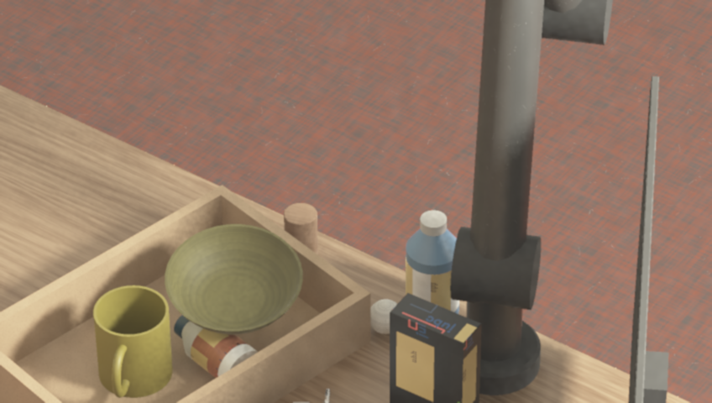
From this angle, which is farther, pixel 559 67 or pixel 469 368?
pixel 559 67

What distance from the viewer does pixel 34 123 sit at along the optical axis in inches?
145.32

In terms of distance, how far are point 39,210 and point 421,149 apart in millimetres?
1365

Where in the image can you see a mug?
(133, 341)

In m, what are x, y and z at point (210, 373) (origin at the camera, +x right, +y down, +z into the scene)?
(-0.165, 0.194, 3.317)

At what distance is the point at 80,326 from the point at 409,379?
16.70 inches

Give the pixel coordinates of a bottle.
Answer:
(431,261)

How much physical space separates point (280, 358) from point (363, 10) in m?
1.920

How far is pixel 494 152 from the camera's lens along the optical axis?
10.362 ft

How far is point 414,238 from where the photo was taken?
10.991ft

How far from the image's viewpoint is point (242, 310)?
10.962 ft

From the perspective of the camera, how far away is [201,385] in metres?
3.326

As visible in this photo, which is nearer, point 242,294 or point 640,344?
point 640,344

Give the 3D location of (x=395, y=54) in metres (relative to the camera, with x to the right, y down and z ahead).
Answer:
(0.068, -0.251, 5.027)

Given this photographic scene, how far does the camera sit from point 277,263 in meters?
3.365

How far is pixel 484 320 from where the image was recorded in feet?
10.727

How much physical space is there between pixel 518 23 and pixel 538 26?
0.028 metres

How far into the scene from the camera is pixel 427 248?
333.4 centimetres

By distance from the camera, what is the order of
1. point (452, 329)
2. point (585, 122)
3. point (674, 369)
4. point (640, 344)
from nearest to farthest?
1. point (640, 344)
2. point (452, 329)
3. point (674, 369)
4. point (585, 122)
